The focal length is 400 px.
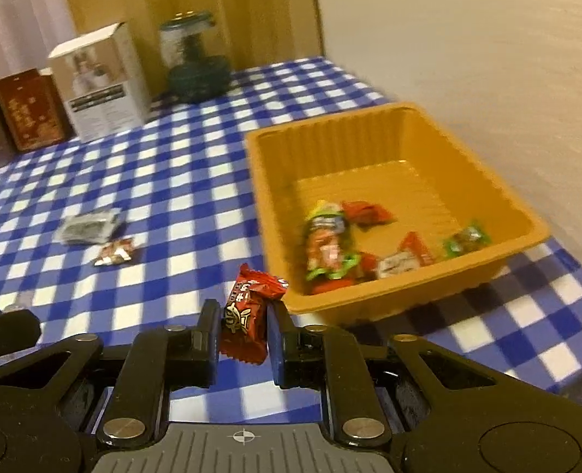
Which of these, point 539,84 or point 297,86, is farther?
point 297,86

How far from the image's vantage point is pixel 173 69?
2.234ft

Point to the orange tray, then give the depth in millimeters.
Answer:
[353,299], 255 millimeters

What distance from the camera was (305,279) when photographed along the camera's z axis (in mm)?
320

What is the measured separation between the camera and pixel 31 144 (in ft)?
2.238

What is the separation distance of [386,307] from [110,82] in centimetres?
59.7

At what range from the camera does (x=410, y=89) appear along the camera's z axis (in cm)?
55.8

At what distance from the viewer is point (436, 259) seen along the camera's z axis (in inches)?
14.01

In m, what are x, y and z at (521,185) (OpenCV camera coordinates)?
(0.249, -0.049, 0.386)

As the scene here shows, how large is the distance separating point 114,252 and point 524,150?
1.461ft

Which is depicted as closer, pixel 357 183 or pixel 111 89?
pixel 357 183

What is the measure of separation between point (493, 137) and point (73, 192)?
57.2 cm

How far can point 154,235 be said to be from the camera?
0.441 m

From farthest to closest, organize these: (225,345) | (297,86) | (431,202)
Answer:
(297,86) > (431,202) > (225,345)

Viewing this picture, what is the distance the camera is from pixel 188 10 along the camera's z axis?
0.714 m

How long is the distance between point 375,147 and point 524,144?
7.11 inches

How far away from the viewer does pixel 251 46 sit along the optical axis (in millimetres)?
803

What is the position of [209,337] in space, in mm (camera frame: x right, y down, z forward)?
(-20, 25, 99)

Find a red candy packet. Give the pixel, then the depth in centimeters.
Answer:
[245, 315], 13.9 centimeters
